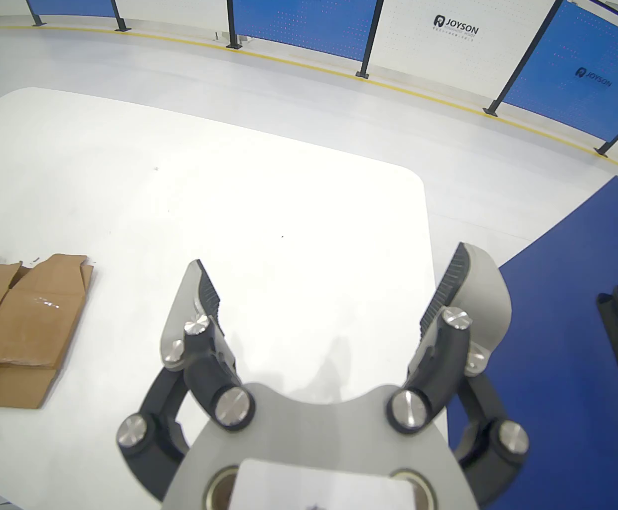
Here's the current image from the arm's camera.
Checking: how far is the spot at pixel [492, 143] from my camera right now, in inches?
82.4 in
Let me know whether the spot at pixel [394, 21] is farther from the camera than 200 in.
Nope
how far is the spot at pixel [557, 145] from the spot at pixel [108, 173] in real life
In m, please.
3.746 m
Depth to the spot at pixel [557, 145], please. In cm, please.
231.6 cm
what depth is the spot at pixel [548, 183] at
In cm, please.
189.5 cm
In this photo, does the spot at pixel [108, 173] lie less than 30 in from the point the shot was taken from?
Yep
